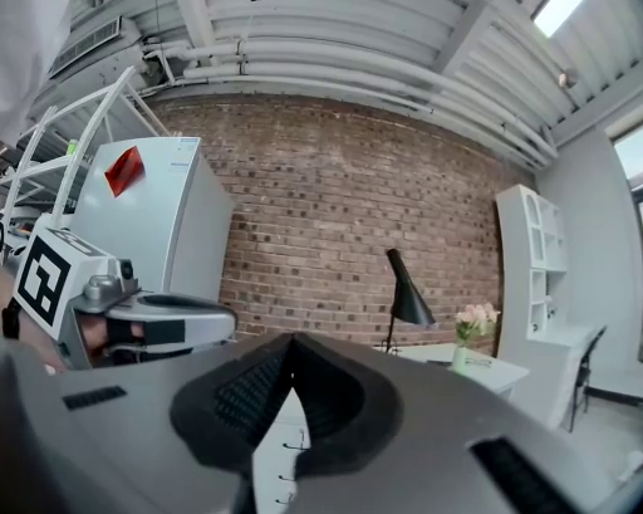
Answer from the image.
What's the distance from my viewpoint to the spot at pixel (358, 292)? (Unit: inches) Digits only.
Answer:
45.3
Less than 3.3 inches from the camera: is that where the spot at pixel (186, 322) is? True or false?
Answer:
false
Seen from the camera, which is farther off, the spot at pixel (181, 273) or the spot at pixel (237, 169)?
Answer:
spot at pixel (237, 169)
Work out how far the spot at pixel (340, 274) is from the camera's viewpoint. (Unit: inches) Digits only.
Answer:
44.9
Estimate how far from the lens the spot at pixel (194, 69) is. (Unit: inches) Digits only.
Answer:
33.8
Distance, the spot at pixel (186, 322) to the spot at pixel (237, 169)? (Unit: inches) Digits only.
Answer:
49.1
